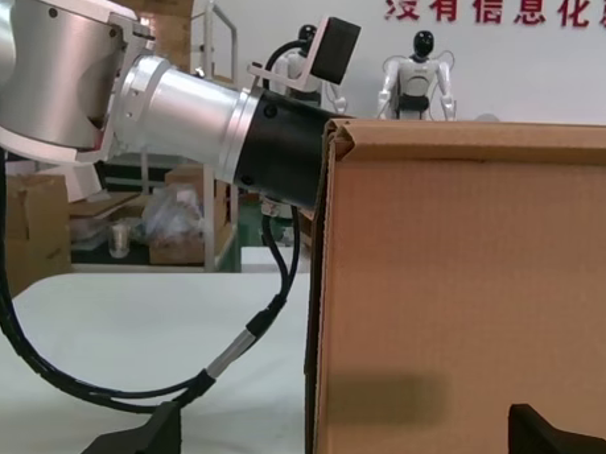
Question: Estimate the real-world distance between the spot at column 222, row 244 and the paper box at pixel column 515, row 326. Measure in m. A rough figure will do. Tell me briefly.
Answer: About 1.7 metres.

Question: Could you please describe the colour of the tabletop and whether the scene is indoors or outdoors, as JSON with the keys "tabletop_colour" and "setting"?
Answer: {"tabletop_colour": "white", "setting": "indoors"}

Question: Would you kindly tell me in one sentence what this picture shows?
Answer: A silver and black robot arm reaches behind a large brown cardboard box at a white table, with humanoid robots and cluttered shelves in the background.

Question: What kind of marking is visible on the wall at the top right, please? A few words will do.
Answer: Red Chinese characters

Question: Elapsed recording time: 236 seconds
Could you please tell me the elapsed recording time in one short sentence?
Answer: The elapsed recording time is 236 seconds.

